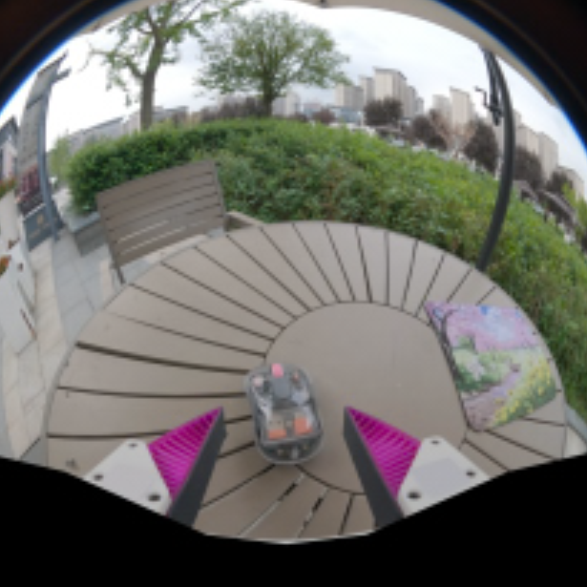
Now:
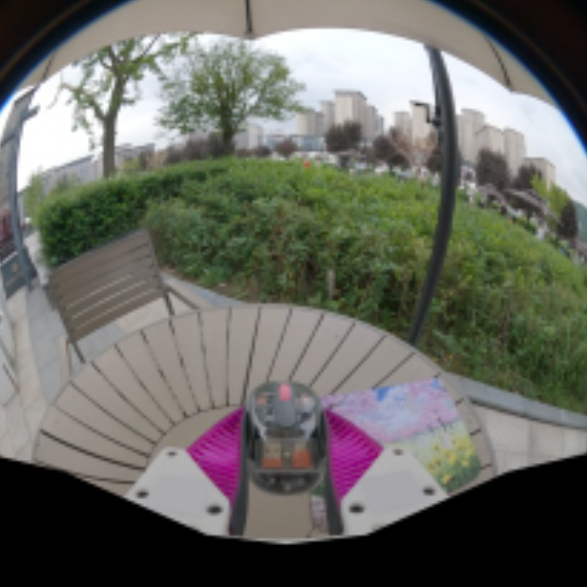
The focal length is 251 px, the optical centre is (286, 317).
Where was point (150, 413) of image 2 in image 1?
[257, 306]
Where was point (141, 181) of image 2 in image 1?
[182, 133]
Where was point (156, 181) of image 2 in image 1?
[197, 134]
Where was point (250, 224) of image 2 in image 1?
[301, 177]
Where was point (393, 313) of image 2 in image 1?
hidden
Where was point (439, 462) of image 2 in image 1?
[534, 375]
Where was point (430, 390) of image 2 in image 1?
[515, 317]
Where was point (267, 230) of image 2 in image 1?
[319, 184]
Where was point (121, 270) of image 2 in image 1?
[181, 195]
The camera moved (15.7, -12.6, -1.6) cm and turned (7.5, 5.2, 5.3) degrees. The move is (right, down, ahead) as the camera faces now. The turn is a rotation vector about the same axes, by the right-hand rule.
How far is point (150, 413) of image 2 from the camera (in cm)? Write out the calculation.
In image 1: (257, 306)
Lens distortion: too large to triangulate
Depth by eye ≈ 34.8 cm
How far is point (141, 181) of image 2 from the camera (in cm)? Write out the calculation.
In image 1: (182, 133)
Lens distortion: too large to triangulate
Depth by eye ≈ 270.3 cm
